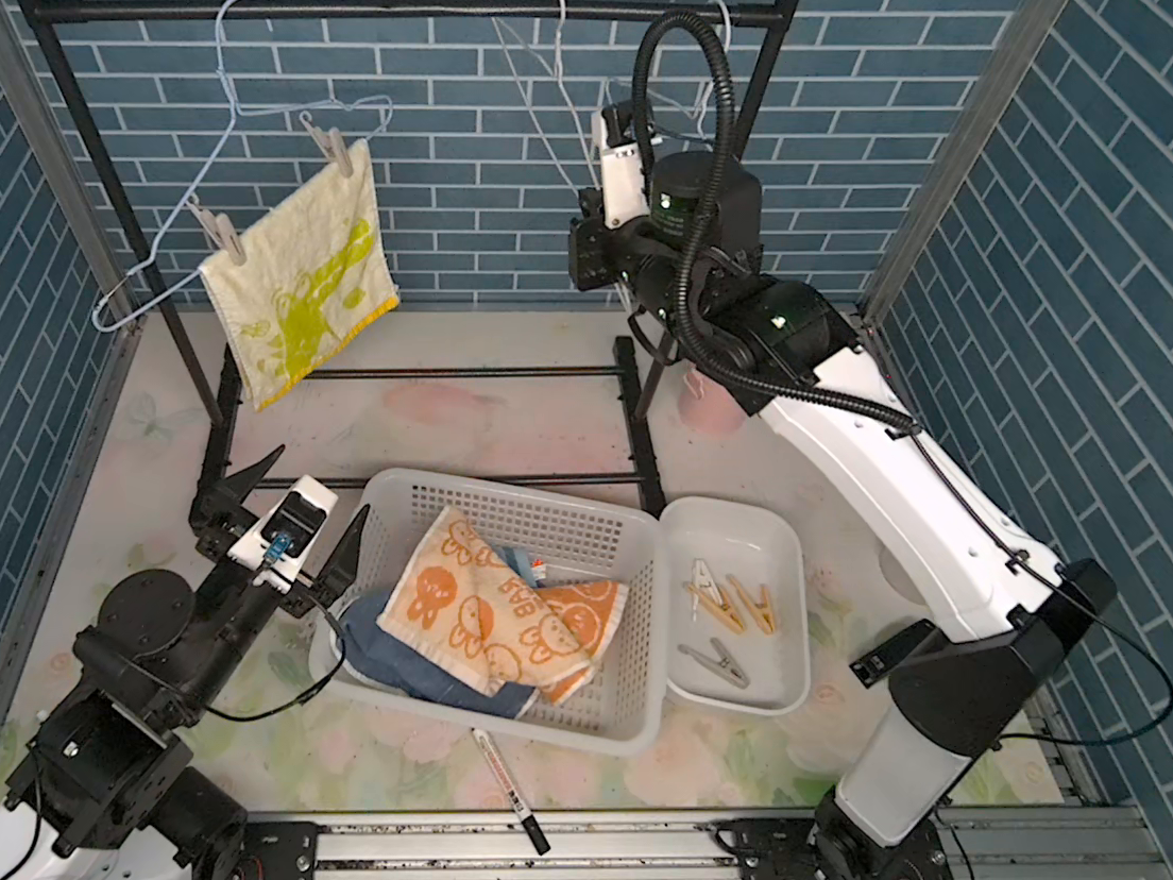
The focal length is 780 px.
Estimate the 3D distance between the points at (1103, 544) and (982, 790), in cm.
28.5
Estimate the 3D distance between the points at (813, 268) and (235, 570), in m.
1.011
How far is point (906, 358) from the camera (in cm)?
120.6
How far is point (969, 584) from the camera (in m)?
0.445
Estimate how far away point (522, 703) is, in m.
0.826
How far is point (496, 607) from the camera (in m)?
0.835
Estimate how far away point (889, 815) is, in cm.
61.6
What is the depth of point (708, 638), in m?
0.901
